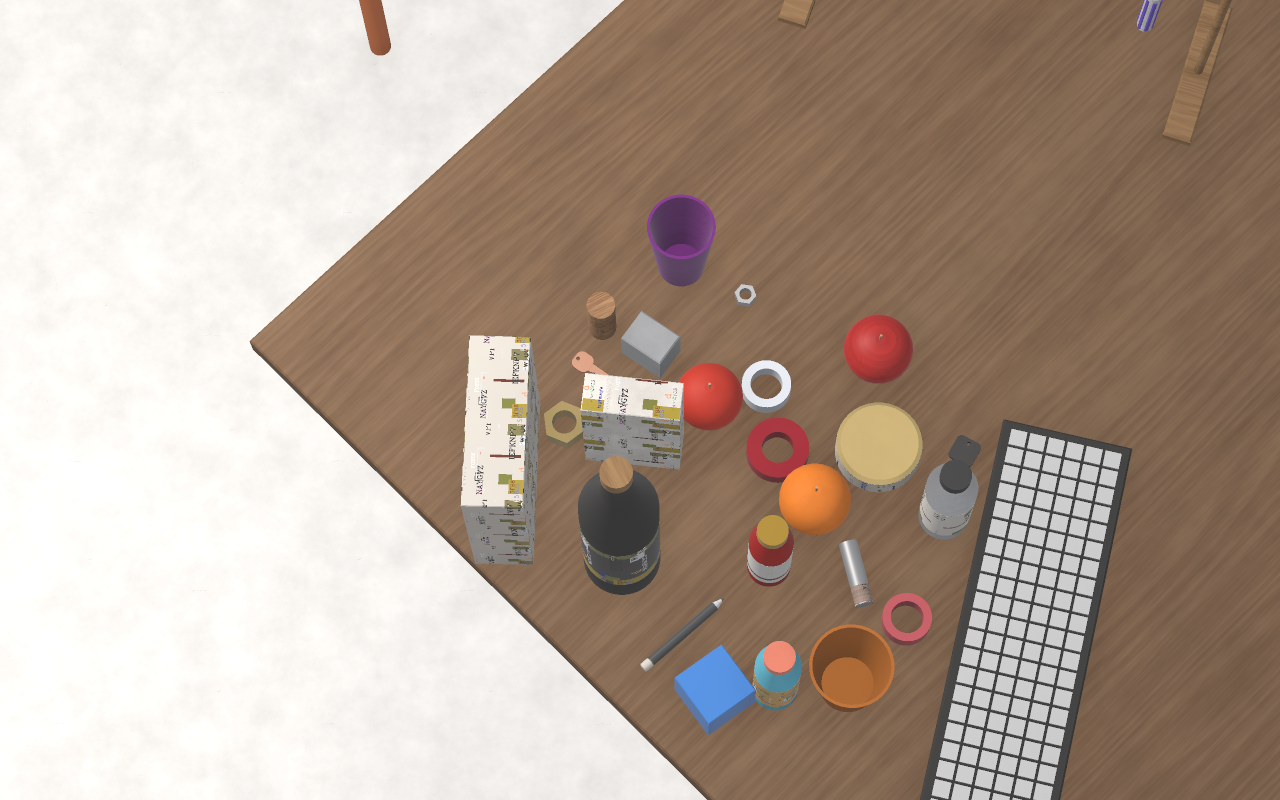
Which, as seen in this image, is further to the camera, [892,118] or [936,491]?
[892,118]

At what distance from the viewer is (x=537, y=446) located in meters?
3.01

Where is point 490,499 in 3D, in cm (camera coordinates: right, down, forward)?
(-13.8, 9.2, 279.8)

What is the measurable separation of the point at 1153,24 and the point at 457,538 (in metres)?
0.87

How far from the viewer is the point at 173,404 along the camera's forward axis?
3.85m

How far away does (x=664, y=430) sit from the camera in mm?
2903

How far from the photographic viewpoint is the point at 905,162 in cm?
312.1

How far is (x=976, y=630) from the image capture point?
295.4cm

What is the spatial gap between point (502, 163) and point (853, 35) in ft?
1.28

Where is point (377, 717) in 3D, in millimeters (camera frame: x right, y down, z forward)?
(-322, 390, 3729)

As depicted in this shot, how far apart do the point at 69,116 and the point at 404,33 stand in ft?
1.48

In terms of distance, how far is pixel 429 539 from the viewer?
12.457 feet

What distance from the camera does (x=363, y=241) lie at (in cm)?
310.2

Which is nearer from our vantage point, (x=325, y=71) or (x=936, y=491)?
(x=936, y=491)

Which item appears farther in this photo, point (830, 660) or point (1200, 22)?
point (1200, 22)

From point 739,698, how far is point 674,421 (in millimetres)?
273

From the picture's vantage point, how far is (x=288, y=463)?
12.563 ft
